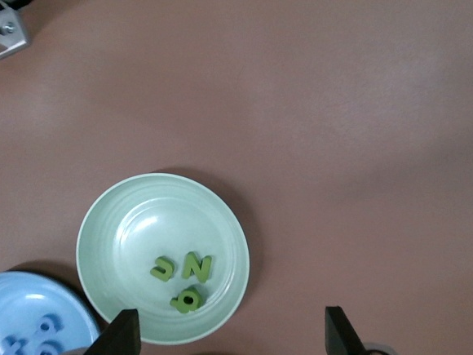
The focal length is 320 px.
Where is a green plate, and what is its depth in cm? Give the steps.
Location: (150, 216)
Edge pixels: (86, 215), (241, 300)
Size in pixels = √((241 − 86)² + (300 − 215)²) = 177 px
Physical size ≈ 19.7 cm
Distance from the camera = focal length × physical size / size in pixels = 320 × 19.7 / 177 = 35.6 cm
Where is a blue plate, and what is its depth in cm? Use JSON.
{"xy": [41, 321], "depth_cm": 39.0}
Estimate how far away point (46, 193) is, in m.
0.379
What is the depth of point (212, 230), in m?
0.367
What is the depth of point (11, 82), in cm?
36.5
